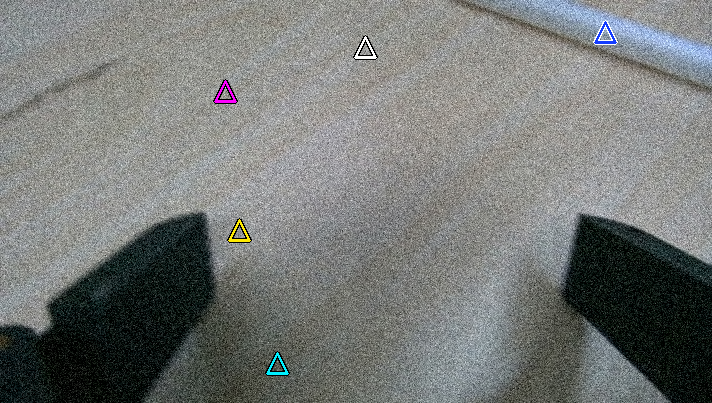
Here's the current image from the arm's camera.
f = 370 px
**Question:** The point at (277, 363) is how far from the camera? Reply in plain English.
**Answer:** The estimated depth of the point at (277, 363) from the camera is 9 cm.

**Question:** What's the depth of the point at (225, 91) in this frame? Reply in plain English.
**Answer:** The picture puts the point at (225, 91) at a depth of 13 cm.

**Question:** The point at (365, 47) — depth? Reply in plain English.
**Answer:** Measured from the camera, the point at (365, 47) is 14 cm away.

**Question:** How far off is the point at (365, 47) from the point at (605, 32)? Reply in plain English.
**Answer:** A string stretched from the point at (605, 32) to the point at (365, 47) would measure 9 cm.

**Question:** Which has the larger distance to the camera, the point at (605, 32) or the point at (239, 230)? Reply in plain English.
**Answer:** Seen from the camera, of the point at (605, 32) and the point at (239, 230) the further one is the point at (605, 32).

